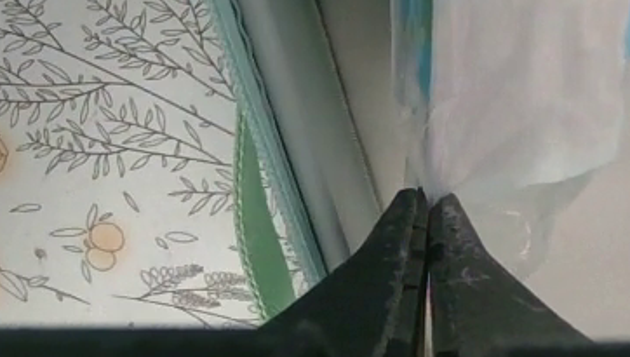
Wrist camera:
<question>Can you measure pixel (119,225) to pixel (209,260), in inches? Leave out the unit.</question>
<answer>1.1</answer>
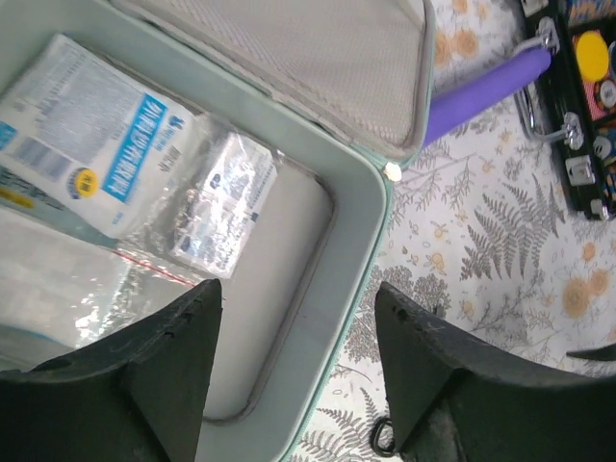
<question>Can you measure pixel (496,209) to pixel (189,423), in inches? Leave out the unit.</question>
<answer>15.5</answer>
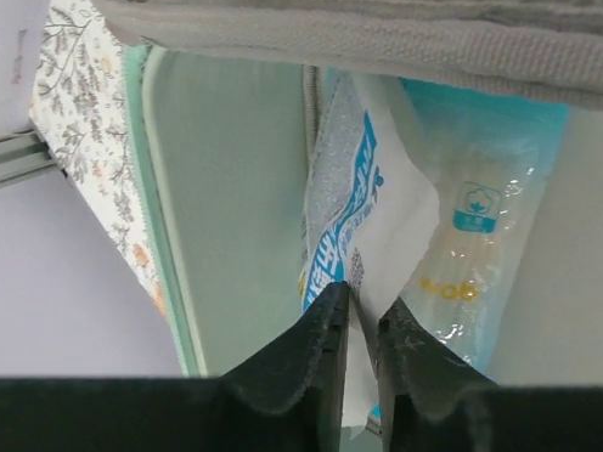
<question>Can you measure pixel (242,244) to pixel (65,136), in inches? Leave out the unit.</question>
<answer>10.6</answer>
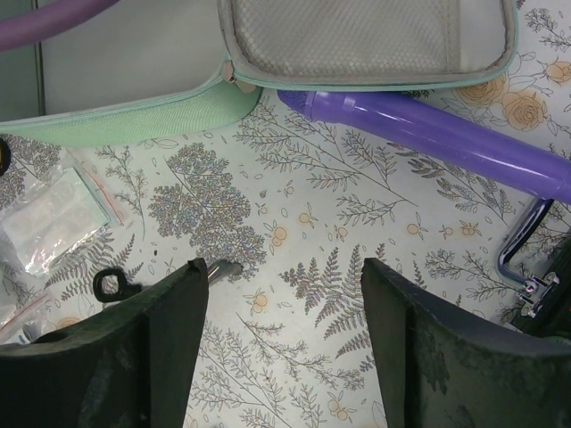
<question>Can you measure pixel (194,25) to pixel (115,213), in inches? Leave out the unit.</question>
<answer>7.3</answer>
